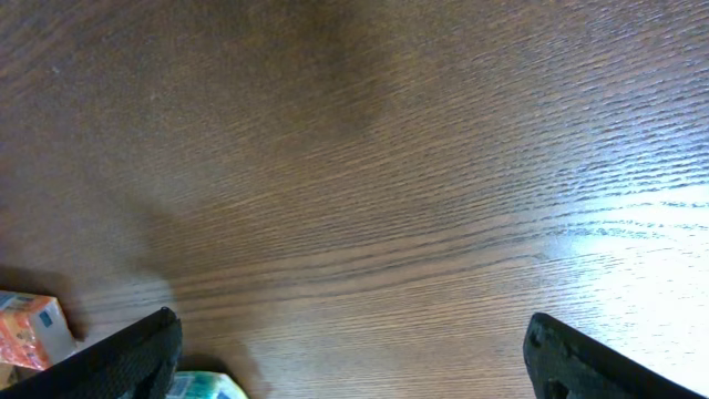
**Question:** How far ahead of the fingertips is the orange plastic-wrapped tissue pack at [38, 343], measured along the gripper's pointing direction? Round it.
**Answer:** about 12 centimeters

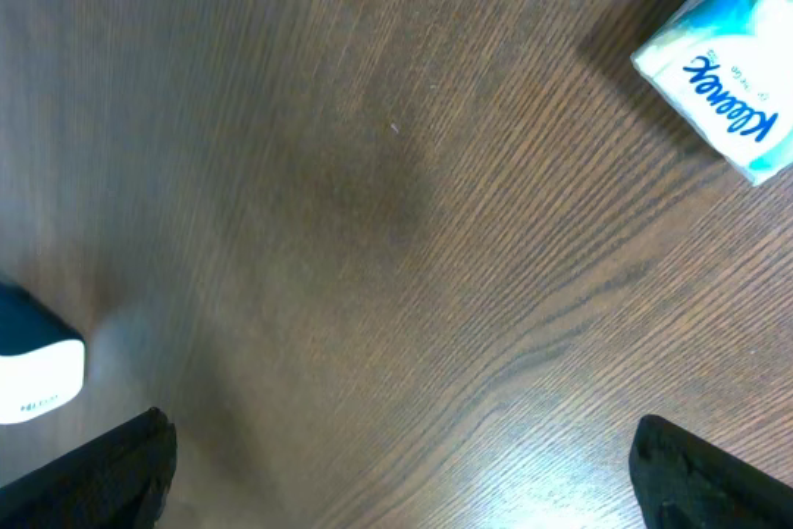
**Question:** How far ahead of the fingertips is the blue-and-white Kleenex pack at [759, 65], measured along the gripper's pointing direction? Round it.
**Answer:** about 6 centimeters

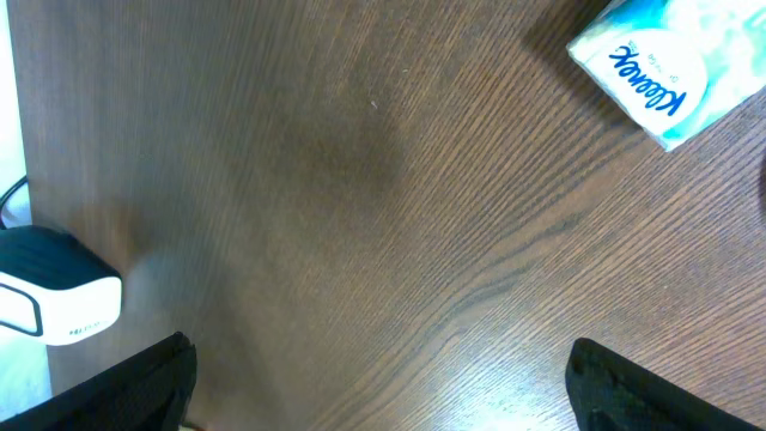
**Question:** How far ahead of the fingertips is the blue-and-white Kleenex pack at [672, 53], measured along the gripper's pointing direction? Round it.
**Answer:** about 6 centimeters

